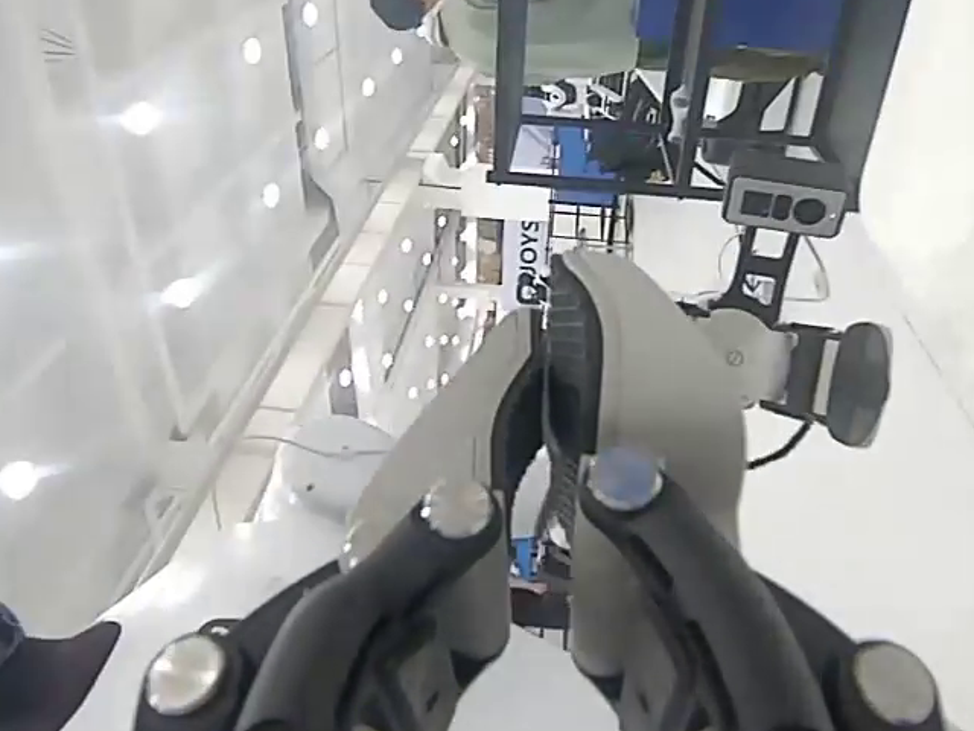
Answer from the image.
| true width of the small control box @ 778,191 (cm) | 6 |
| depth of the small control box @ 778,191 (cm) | 40 |
